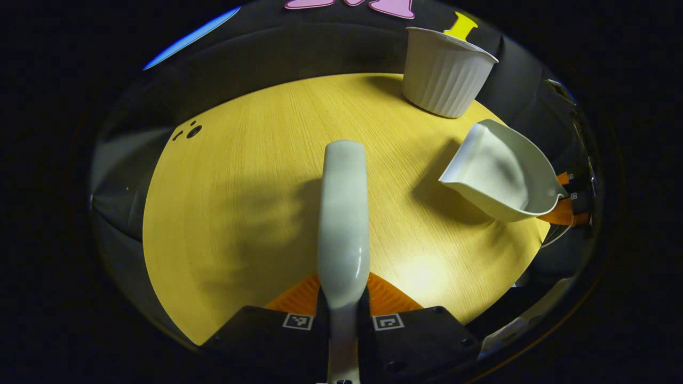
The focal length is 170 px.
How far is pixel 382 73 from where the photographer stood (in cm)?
36.3

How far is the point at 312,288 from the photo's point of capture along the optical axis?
10.6 centimetres

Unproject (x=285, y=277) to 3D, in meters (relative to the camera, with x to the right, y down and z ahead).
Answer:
(-0.060, 0.100, 0.158)

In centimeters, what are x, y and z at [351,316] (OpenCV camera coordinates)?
(0.7, 9.3, 8.9)

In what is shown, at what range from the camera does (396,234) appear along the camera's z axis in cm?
17.7

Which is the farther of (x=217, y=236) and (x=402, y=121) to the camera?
(x=402, y=121)

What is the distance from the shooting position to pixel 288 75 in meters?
0.311

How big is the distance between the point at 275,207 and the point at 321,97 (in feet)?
0.880

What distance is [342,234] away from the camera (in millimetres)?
110

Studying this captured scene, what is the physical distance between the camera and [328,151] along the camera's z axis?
0.450 feet

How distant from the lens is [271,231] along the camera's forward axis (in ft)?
0.593

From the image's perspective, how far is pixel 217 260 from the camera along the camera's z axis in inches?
6.39

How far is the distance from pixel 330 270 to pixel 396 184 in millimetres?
146

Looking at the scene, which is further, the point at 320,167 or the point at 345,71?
the point at 345,71

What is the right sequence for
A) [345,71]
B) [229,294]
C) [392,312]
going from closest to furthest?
1. [392,312]
2. [229,294]
3. [345,71]

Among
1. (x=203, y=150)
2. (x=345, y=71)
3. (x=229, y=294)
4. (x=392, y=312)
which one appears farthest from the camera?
(x=345, y=71)

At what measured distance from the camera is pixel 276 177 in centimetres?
21.2

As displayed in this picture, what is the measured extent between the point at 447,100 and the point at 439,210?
23.8 centimetres

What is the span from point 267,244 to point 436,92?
0.380m

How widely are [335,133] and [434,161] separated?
0.513ft

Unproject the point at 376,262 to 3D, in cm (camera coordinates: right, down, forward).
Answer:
(3.8, 8.0, 16.5)

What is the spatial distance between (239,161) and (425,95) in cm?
35.4

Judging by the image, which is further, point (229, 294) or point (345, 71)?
point (345, 71)
